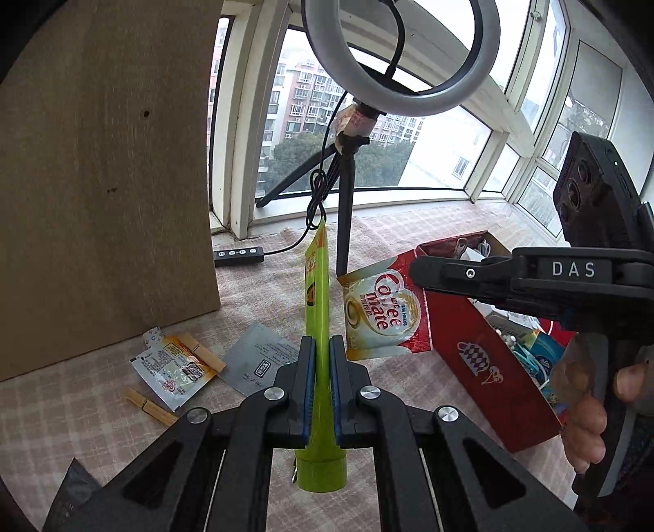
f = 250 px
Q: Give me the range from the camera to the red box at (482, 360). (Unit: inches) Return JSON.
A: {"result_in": 9.1}
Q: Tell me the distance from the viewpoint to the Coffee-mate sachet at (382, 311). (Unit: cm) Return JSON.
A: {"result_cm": 15.1}
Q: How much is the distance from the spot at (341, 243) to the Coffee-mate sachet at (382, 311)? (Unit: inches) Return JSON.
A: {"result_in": 7.1}
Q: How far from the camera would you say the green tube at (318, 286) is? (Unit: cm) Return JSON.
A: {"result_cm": 14.2}
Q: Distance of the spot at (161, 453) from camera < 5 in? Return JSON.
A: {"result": true}
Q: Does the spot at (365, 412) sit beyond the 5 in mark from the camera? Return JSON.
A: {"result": false}
